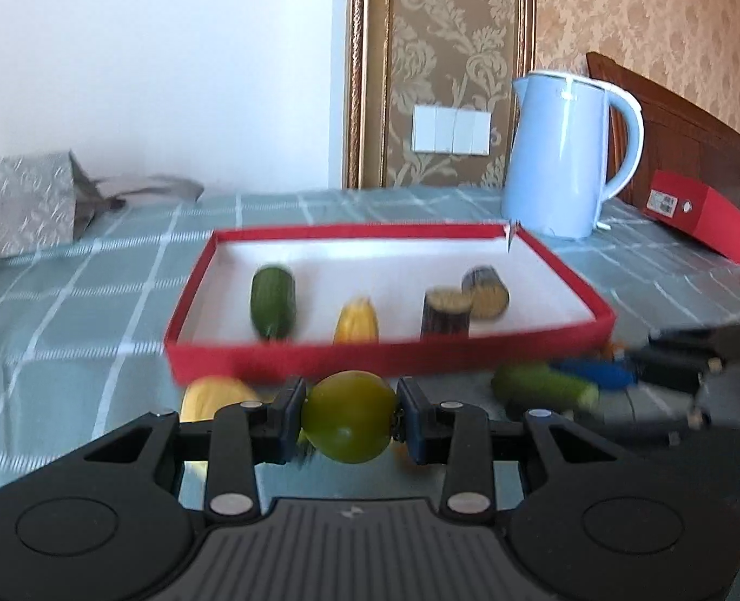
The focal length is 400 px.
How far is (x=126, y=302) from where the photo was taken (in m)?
0.31

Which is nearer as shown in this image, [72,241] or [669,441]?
[669,441]

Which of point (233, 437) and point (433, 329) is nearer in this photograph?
point (233, 437)

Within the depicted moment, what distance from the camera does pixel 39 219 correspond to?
37.0 centimetres

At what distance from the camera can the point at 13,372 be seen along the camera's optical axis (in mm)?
208

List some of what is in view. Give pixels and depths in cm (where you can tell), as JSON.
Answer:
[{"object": "light blue kettle", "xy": [567, 156], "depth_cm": 48.6}, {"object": "green tomato", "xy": [349, 416], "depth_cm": 12.6}, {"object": "red box", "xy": [707, 224]}, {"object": "red tray", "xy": [383, 356], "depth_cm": 23.6}]

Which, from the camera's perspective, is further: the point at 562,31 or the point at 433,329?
the point at 562,31

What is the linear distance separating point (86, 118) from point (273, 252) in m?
0.55

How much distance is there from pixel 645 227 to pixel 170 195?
2.714ft

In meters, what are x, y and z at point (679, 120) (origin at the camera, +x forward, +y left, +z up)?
(0.910, -0.998, 0.560)

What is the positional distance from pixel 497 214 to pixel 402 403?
1.714 ft

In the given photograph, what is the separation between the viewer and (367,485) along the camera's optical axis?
18.4cm

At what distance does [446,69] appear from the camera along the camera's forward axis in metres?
0.67

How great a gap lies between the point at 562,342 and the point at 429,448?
20.2 centimetres

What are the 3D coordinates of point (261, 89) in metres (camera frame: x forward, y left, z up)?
(0.659, 0.199, 0.391)

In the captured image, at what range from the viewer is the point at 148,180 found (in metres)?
0.53

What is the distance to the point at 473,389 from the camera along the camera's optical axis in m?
0.25

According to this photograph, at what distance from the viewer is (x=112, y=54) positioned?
525 mm
